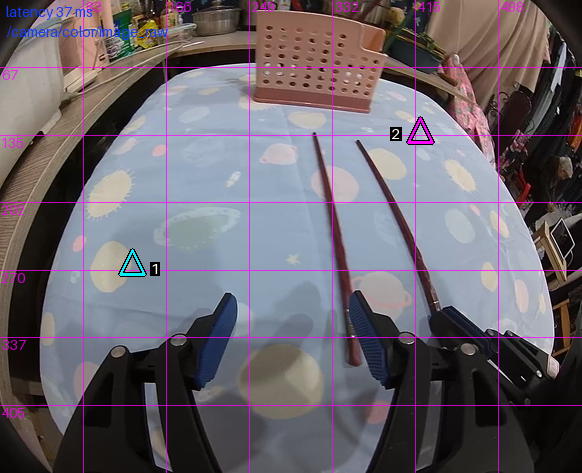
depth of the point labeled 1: 14.8 centimetres
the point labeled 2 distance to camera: 30.1 centimetres
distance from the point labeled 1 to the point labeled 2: 42.7 centimetres
